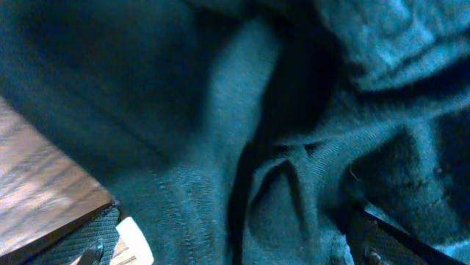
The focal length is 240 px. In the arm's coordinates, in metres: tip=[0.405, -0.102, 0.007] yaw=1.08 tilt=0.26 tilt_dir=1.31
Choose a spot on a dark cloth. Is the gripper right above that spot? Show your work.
Dark cloth: at (219, 110)
Going straight down, the gripper lands at: (232, 212)
Offset right in the picture: about -0.003 m
Offset up in the picture: about 0.042 m
Picture right, in the arm's axes = (cos(yaw), sin(yaw)) = (cos(1.08), sin(1.08)) = (0.471, 0.882)
Picture up, in the arm's axes = (-sin(yaw), cos(yaw)) = (-0.882, 0.471)
Move = offset right * picture right + offset up * picture up = -0.003 * (0.471, 0.882) + 0.042 * (-0.882, 0.471) = (-0.038, 0.017) m
Goal = tip + move = (0.405, -0.102) + (-0.038, 0.017) = (0.367, -0.085) m
Distance to move = sqrt((-0.038)^2 + 0.017^2) = 0.042 m
Lined up (within 0.02 m)? 0.042 >= 0.02, so no
